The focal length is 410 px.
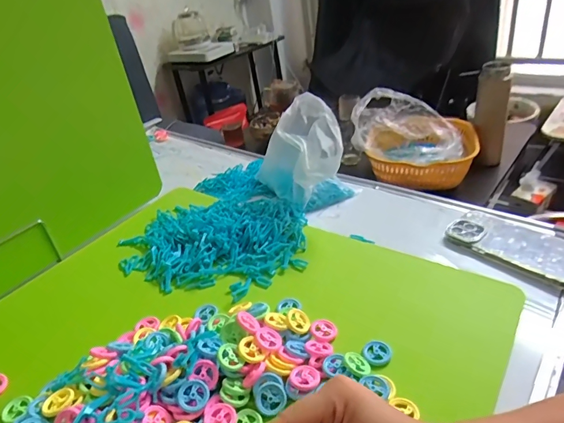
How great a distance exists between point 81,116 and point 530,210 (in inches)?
50.57

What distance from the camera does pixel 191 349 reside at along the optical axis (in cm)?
42.2

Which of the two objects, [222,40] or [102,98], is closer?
[102,98]

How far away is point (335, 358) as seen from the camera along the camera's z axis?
0.423m

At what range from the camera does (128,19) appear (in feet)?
4.847

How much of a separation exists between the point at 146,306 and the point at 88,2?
43.7cm

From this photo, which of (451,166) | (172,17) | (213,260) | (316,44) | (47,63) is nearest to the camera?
(213,260)

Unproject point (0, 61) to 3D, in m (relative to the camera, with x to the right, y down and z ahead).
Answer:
(-0.436, -0.233, 0.641)

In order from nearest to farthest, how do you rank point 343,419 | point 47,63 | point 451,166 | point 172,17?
point 343,419, point 47,63, point 451,166, point 172,17

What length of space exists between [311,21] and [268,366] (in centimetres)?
203.0

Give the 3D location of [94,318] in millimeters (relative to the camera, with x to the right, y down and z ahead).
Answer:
(-241, 138, 532)

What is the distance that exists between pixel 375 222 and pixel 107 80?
1.562ft

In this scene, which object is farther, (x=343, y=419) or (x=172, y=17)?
(x=172, y=17)

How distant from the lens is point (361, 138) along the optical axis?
0.858 metres

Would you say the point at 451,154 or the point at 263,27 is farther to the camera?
the point at 263,27

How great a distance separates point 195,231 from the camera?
1.986 feet

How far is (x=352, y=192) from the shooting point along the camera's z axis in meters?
0.693

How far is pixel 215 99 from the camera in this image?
1655mm

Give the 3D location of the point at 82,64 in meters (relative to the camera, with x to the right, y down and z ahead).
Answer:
(-0.311, -0.229, 0.644)

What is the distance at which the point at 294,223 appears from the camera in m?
0.631

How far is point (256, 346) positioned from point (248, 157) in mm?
497

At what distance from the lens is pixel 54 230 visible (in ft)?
2.430

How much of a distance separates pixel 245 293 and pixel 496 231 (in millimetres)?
345
